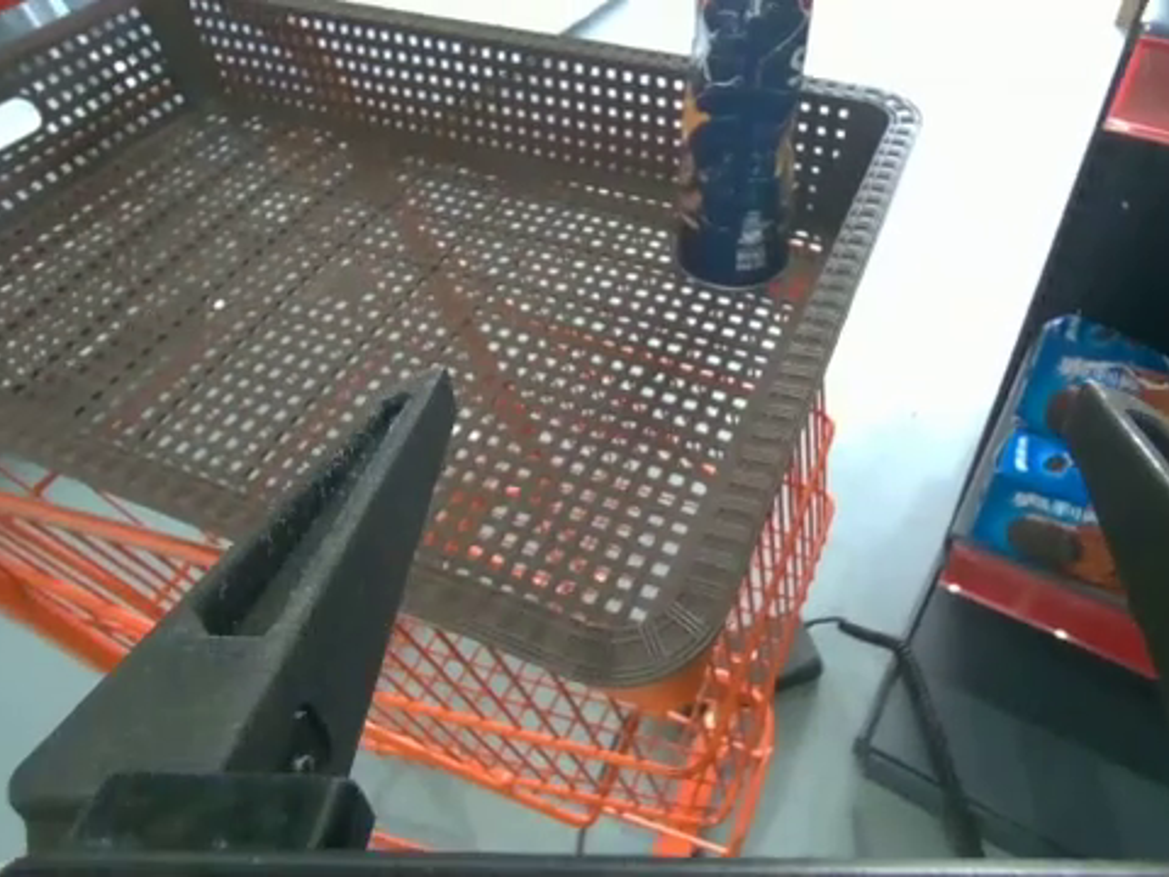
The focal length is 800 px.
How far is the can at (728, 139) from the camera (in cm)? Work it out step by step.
True span ≈ 5.0 cm
Endpoints: (683, 135), (792, 145)
Span in the image = √((792 − 683)² + (145 − 135)²) = 109 px
Depth = focal length × true span ÷ span in the image = 800 × 5.0 ÷ 109 = 36.7 cm
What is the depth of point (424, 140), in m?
0.535
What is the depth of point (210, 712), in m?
0.071
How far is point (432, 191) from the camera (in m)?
0.511
